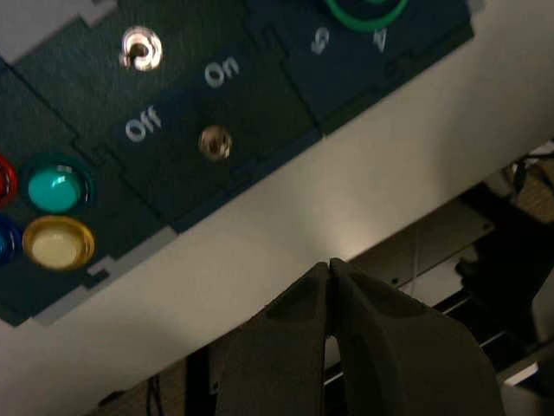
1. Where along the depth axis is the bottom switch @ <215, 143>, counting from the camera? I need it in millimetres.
196 mm
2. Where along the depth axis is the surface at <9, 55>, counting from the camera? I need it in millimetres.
166 mm
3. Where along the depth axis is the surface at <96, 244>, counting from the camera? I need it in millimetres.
213 mm
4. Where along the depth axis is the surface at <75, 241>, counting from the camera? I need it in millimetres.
202 mm
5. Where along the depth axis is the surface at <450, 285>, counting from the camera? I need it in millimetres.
458 mm
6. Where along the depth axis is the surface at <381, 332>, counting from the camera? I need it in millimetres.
79 mm
